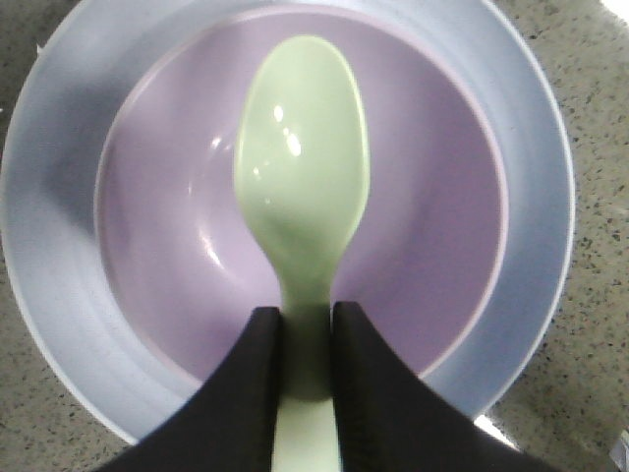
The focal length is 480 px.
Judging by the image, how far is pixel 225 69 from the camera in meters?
0.168

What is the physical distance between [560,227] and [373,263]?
0.080 metres

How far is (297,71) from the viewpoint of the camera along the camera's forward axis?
131 mm

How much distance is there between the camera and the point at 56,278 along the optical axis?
0.632 feet

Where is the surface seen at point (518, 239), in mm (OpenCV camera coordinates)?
(94, 11, 215)

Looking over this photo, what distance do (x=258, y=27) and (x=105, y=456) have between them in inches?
7.55

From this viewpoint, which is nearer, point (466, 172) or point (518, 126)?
point (466, 172)

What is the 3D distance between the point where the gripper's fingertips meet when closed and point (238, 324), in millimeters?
77

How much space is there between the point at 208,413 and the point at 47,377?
176 millimetres

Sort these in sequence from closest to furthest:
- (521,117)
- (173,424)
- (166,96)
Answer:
(173,424), (166,96), (521,117)

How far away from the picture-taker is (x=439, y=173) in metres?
0.194

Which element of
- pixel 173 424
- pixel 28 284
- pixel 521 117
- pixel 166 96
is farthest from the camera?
pixel 521 117

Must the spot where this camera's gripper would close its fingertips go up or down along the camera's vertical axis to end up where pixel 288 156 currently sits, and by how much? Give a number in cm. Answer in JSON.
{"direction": "up", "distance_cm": 4.5}

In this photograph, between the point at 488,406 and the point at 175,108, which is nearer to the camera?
the point at 175,108

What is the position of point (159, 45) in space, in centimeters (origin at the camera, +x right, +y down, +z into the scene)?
(-5.7, -6.8, 19.6)

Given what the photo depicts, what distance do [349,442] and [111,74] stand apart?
0.537 feet

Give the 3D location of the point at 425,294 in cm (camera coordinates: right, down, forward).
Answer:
(4.6, 3.0, 18.5)

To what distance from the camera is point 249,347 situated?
0.094 metres

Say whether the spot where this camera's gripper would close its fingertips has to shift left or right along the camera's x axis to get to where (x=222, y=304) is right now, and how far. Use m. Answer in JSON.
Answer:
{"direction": "left", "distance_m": 0.032}

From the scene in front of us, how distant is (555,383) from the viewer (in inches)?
9.01

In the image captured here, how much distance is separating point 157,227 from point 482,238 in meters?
0.118

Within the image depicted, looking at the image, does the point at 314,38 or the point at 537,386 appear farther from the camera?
the point at 537,386

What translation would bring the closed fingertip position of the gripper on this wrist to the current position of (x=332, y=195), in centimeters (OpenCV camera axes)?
(0.8, -3.5, 0.8)

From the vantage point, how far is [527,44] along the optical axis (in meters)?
0.222

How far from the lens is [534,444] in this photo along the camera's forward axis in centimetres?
22.9

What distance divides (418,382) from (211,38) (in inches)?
4.70

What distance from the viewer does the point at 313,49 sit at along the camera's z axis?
0.432 feet
